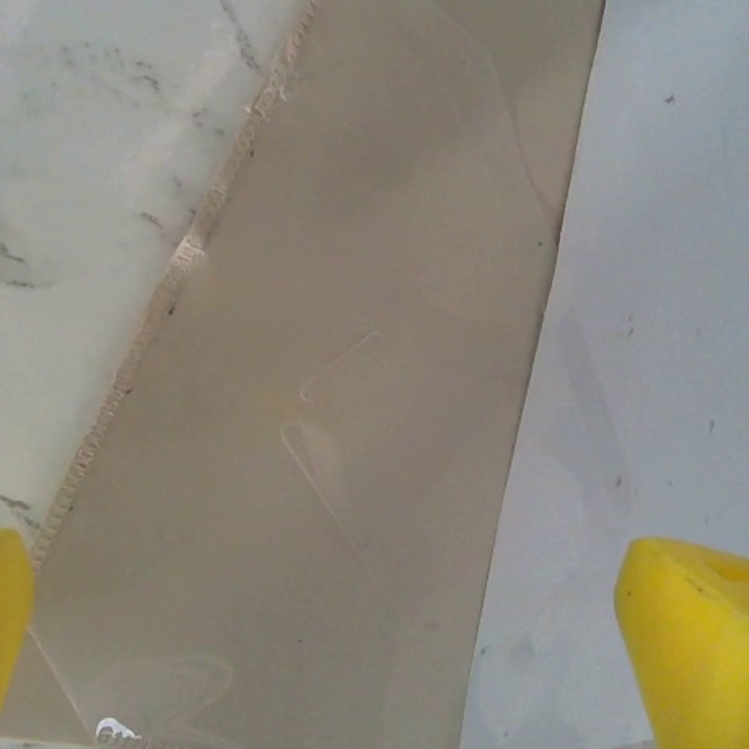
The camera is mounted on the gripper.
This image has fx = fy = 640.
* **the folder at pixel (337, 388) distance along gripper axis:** 47mm
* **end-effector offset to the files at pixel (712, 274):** 105mm to the right, then 10mm up, then 97mm forward
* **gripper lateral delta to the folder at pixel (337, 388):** 2mm to the right
